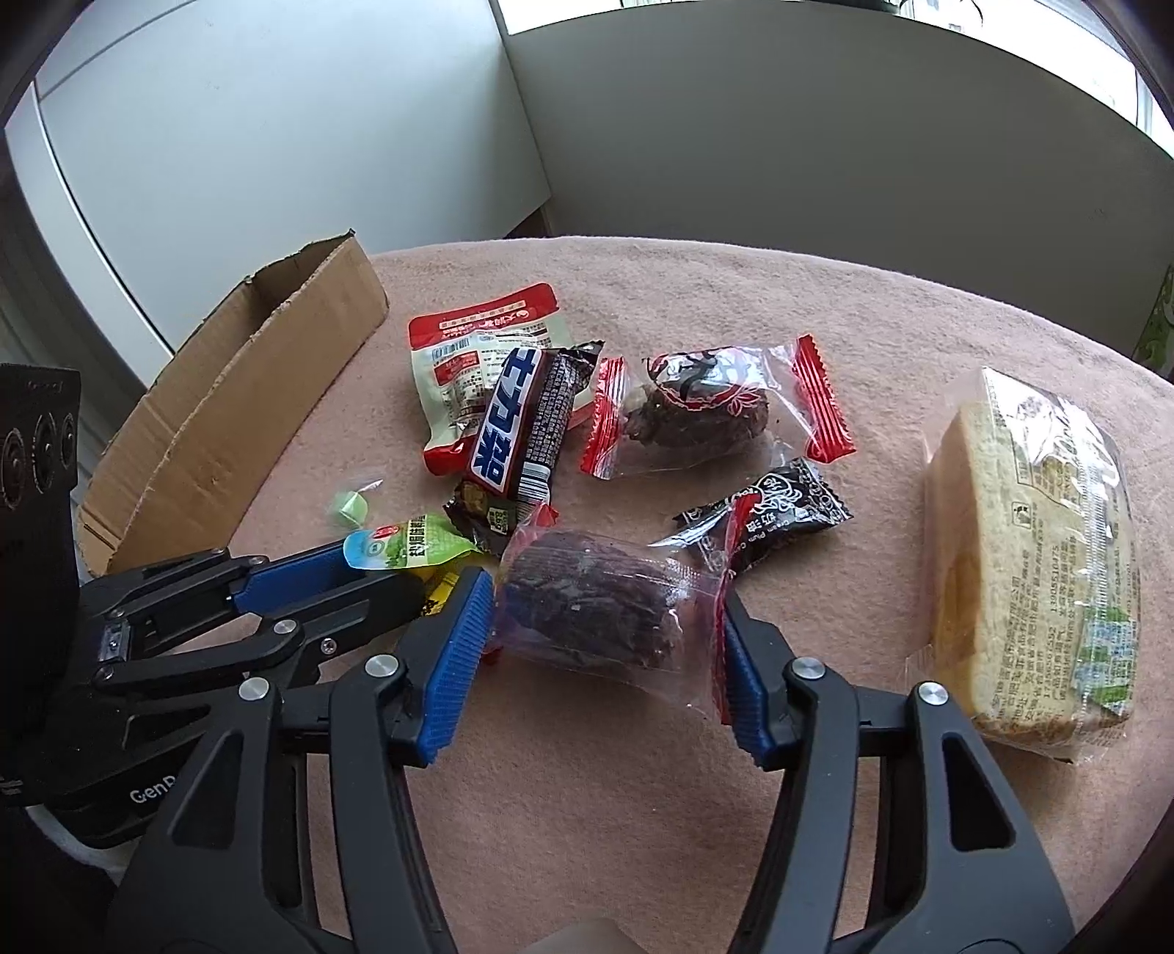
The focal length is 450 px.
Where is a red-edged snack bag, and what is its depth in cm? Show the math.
Pixel: (666, 412)
Opposite edges: (709, 349), (717, 456)
Apparent span = √((717 − 709)² + (456 − 349)²) = 107 px
True span ≈ 3.5 cm
Depth = focal length × true span ÷ apparent span = 450 × 3.5 ÷ 107 = 14.7 cm
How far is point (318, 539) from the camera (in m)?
0.165
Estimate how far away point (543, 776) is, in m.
0.099
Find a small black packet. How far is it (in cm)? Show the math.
Pixel: (503, 485)
Opposite edges: (479, 548), (561, 348)
Apparent span = √((561 − 479)² + (548 − 348)²) = 216 px
True span ≈ 7.5 cm
Depth = focal length × true span ÷ apparent span = 450 × 7.5 ÷ 216 = 15.6 cm
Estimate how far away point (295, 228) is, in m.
0.332
